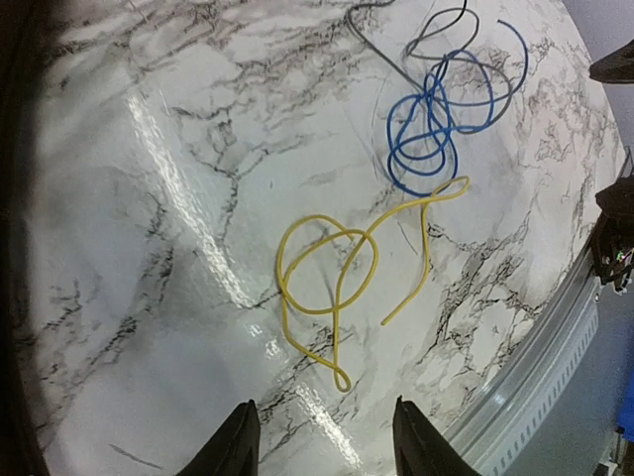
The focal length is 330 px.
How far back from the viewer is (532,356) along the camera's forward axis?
0.801ft

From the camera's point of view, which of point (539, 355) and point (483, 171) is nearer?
point (483, 171)

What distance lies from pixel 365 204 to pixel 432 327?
86 mm

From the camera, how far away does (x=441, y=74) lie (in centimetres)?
20.0

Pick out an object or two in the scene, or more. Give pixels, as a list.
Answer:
- blue cable (436,130)
- yellow cable (332,269)
- grey strand (436,30)

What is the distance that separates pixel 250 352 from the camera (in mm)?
149

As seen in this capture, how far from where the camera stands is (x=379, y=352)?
0.580 ft

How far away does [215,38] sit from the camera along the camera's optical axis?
0.466 ft

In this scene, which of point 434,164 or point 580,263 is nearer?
point 434,164

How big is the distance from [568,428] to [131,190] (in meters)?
0.491

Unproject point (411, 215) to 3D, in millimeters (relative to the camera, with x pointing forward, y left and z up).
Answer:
(186, -50, 17)

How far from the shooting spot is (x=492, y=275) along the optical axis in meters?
0.216

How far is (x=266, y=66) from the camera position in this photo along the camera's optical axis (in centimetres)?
15.3

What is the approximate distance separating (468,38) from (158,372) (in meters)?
0.307

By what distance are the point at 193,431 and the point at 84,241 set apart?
0.101m

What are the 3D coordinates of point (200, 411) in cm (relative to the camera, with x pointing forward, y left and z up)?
(13.8, 5.8, -7.8)

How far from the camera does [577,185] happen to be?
0.931ft

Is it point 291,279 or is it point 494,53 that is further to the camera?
point 494,53
